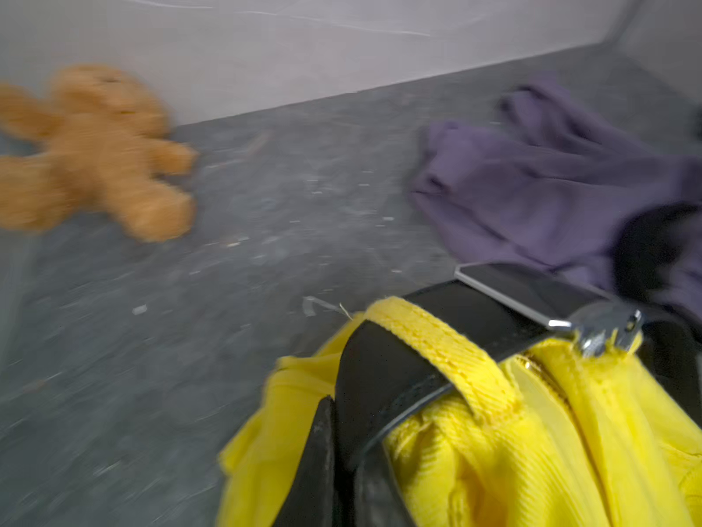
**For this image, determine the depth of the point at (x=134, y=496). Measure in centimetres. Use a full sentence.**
The z-distance from the camera to the point at (x=134, y=496) is 27.1 centimetres.

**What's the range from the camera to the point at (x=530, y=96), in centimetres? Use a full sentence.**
In this image, the depth of the point at (x=530, y=96) is roughly 49.5 centimetres.

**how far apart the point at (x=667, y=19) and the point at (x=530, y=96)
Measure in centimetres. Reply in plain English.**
Straight-line distance, the point at (x=667, y=19) to the point at (x=530, y=96): 37.6 centimetres.

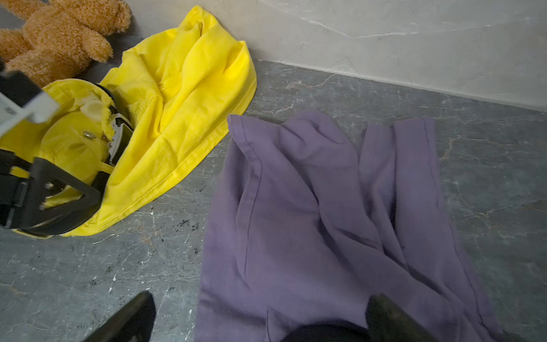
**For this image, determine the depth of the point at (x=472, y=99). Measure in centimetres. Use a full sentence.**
The z-distance from the camera to the point at (x=472, y=99) is 41.6 centimetres.

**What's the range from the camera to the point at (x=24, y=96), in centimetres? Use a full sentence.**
In this image, the depth of the point at (x=24, y=96) is roughly 22.9 centimetres.

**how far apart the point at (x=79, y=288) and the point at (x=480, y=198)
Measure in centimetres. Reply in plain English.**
Straight-line distance, the point at (x=79, y=288) to the point at (x=480, y=198): 57.8 centimetres.

